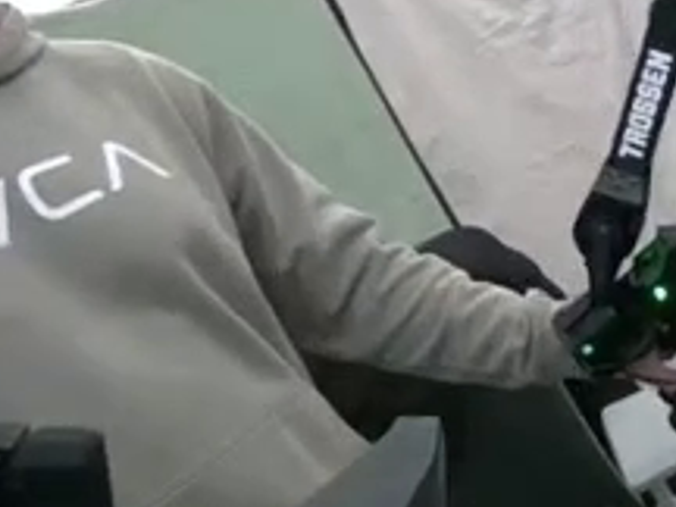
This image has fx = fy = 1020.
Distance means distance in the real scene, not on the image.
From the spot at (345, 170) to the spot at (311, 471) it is 1.6 metres.
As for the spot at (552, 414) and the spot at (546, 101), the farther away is the spot at (546, 101).
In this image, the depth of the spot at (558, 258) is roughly 2.3 metres.
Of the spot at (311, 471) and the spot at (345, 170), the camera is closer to the spot at (311, 471).
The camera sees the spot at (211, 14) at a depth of 2.1 metres.
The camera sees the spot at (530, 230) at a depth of 2.3 metres.
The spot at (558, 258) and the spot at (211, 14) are 0.9 metres apart.
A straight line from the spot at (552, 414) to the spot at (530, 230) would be 0.7 metres long.
